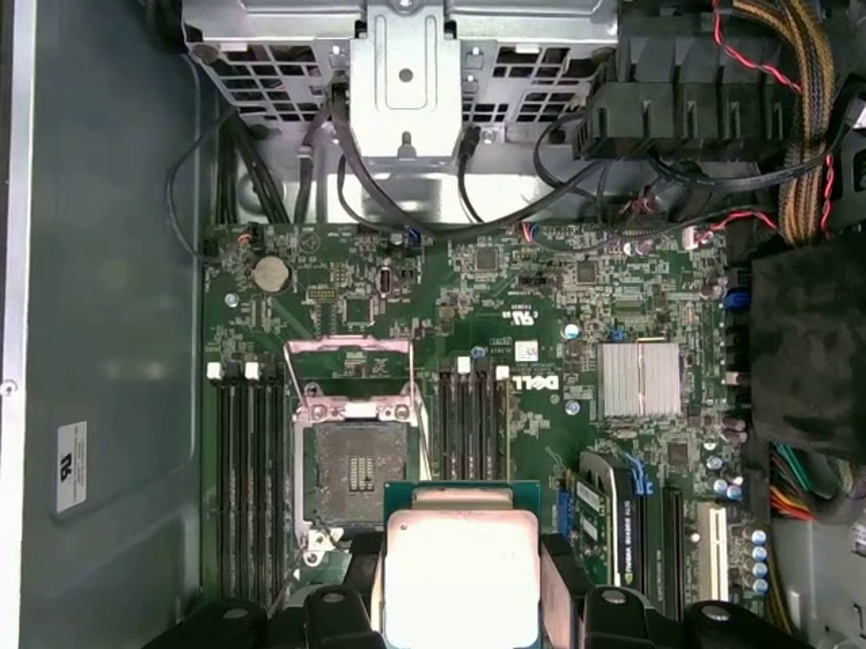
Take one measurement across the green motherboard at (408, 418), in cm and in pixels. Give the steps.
True span ≈ 29.8 cm
Edge pixels: (201, 415), (721, 423)
Span in pixels = sqrt((721 - 201)^2 + (423 - 415)^2) = 520 px
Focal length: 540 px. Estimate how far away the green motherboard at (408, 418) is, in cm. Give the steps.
Distance from the camera = focal length * true span / span in pixels = 540 * 29.8 / 520 = 30.9 cm
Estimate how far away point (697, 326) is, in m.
0.31
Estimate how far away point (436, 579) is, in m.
0.14
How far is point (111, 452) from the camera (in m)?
0.22
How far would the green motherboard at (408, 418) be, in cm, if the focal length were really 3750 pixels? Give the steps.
Distance from the camera = focal length * true span / span in pixels = 3750 * 29.8 / 520 = 214.9 cm
